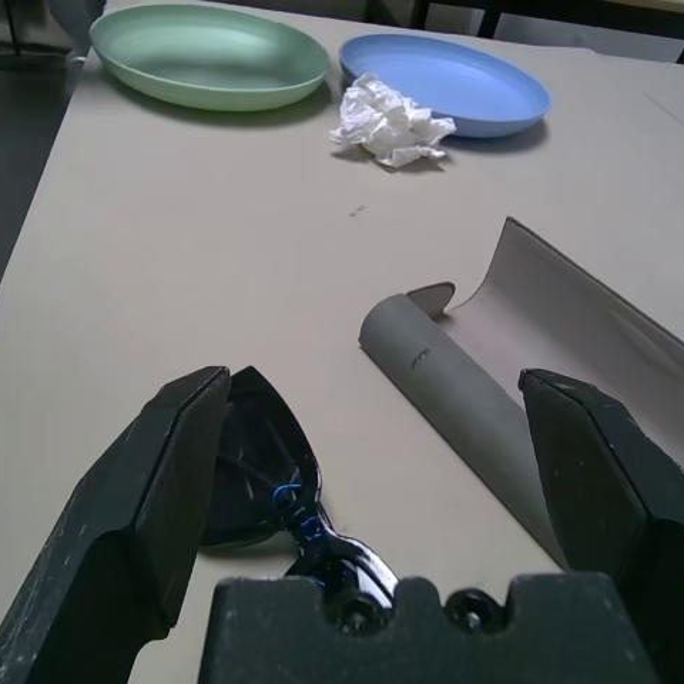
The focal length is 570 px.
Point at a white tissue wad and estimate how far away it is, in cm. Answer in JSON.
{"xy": [382, 121], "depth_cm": 39.0}
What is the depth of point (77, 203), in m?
0.31
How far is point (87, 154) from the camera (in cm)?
34.5
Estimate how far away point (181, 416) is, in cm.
10.1
